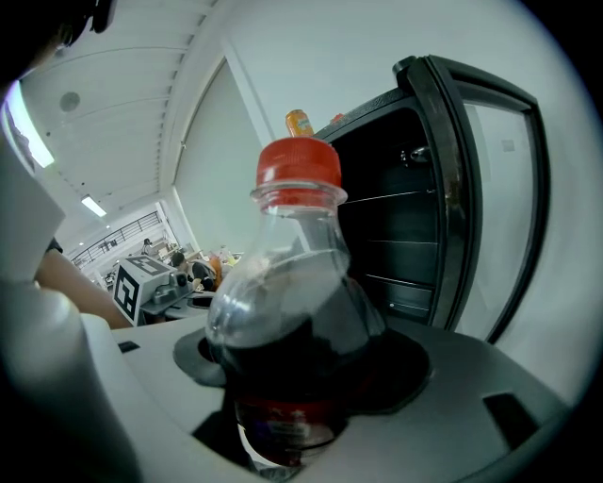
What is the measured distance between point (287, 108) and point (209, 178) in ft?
5.086

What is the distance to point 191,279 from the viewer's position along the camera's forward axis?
4.708 ft

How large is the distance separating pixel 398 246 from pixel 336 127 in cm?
50.5

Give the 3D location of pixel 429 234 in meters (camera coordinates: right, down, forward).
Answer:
(0.461, -0.024, 0.414)

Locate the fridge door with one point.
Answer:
[489, 188]

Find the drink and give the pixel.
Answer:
(292, 310)

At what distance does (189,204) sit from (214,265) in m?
1.537

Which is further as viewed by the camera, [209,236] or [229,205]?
[209,236]

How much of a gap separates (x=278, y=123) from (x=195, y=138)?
1.685 m

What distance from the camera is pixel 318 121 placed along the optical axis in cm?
53.7

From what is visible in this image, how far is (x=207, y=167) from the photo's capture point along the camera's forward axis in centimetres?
152.0

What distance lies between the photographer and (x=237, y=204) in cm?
150.6

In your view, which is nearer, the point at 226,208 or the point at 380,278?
the point at 380,278

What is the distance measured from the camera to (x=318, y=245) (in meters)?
0.081

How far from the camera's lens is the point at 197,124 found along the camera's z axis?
1.265 metres

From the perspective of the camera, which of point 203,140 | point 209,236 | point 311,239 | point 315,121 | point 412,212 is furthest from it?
point 209,236

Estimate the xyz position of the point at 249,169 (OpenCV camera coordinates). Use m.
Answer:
(-0.478, -0.648, 1.163)

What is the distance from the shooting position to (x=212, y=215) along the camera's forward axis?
2018 mm

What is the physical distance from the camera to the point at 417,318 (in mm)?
567
